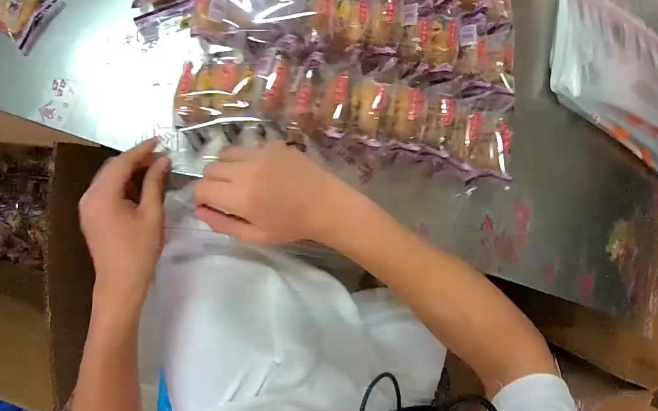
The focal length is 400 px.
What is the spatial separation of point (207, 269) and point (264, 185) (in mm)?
201

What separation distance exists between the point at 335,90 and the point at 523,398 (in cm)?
31.3

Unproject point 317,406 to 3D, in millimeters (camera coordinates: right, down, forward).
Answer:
(-13, 244, 440)

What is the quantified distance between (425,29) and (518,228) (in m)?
0.274

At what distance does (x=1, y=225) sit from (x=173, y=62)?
86.5 centimetres

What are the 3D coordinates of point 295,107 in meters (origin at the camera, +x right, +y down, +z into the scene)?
(-0.030, -0.087, 0.347)

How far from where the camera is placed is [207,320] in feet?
1.488

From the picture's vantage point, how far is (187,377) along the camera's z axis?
0.444 metres

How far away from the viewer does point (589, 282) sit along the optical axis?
50.2cm

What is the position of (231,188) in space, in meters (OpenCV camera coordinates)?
(-0.080, -0.014, 0.320)

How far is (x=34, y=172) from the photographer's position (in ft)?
2.691

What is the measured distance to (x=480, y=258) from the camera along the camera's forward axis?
0.458m

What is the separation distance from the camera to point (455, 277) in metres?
0.342

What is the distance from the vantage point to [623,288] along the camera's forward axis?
51.8 cm

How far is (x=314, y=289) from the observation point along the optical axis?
50.3cm

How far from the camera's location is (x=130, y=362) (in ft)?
1.043
